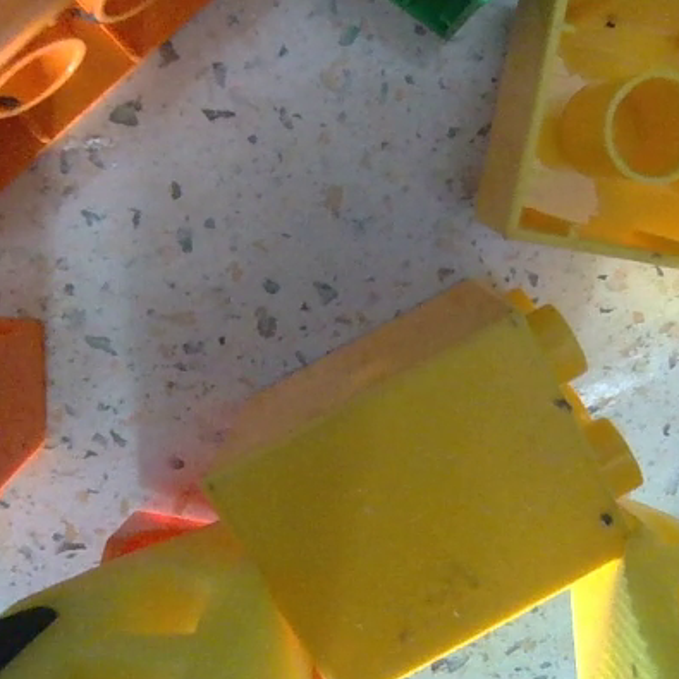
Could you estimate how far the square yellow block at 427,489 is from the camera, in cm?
The depth is 7.4 centimeters.
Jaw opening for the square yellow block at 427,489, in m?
0.039 meters wide.
